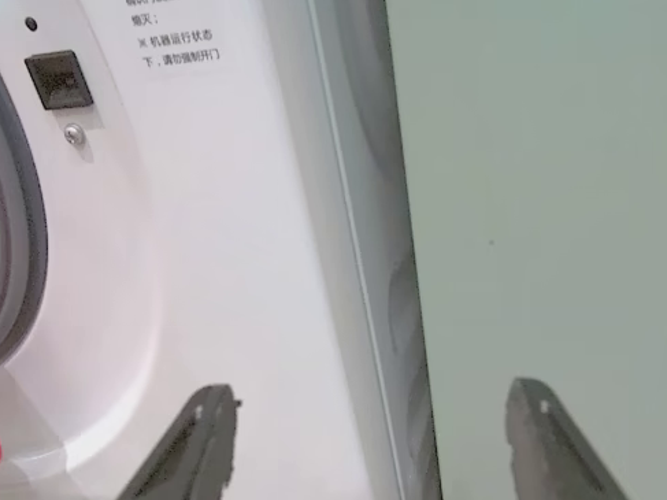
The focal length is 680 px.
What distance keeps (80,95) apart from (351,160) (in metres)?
0.114

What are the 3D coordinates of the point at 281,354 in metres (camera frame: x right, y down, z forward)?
(-0.025, 0.050, 0.315)

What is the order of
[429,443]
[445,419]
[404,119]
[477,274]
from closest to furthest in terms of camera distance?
[404,119] → [477,274] → [445,419] → [429,443]

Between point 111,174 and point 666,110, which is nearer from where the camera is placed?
point 666,110

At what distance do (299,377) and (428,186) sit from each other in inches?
4.68

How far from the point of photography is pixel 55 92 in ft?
0.932

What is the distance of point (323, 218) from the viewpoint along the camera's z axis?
0.274 m

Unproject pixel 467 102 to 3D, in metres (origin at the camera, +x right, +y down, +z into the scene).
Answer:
(0.047, -0.051, 0.237)

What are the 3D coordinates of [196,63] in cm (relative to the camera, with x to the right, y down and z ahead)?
(-4.8, -6.5, 24.4)

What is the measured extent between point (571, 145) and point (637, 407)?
134mm

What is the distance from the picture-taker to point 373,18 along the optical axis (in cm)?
23.5

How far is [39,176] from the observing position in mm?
312

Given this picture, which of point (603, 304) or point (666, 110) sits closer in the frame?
point (666, 110)

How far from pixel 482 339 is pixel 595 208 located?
0.077 meters

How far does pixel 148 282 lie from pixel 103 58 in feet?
0.371

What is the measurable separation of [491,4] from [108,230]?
0.198m

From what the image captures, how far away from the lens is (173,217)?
284mm

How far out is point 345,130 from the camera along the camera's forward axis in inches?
10.25

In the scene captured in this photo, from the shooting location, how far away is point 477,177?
0.826 feet

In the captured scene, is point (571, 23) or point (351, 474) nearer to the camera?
point (571, 23)

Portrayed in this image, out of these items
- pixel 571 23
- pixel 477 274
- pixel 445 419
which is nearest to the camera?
pixel 571 23

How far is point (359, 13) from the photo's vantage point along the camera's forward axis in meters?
0.235

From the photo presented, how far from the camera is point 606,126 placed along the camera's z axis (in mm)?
232
